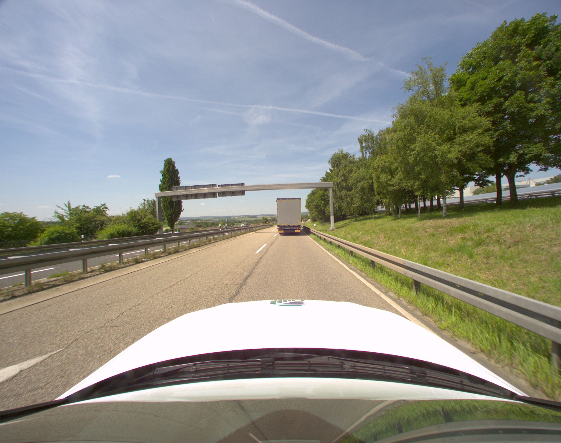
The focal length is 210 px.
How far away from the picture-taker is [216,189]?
29.4 meters

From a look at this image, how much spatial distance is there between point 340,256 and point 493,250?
4879mm

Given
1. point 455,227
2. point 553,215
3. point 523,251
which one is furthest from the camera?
point 455,227

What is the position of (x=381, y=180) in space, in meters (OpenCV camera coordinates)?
(8.74, -3.57, 18.90)

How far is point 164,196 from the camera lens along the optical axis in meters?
30.1

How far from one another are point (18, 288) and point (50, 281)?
1.97 ft

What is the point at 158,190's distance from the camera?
113ft

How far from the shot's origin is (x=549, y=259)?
5474 millimetres

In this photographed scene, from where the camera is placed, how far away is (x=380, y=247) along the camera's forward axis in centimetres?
1239

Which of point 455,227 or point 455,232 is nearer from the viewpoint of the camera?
point 455,232

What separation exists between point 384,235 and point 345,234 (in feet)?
18.2

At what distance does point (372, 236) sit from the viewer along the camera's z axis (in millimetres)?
15097

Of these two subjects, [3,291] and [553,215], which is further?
[553,215]

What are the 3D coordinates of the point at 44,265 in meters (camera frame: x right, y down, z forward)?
(-5.65, 1.05, 4.95)

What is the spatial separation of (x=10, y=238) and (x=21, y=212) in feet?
8.39

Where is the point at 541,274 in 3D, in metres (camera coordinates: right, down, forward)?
(6.19, 1.30, 5.06)

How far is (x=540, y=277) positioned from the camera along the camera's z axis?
4.90 metres

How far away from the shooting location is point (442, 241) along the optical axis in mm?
9716

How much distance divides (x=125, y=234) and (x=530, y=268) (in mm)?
30444

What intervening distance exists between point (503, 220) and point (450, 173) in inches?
166

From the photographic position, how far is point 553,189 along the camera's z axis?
30391 mm

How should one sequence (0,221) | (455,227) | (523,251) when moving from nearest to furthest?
(523,251), (455,227), (0,221)

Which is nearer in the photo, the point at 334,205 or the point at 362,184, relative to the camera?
the point at 362,184
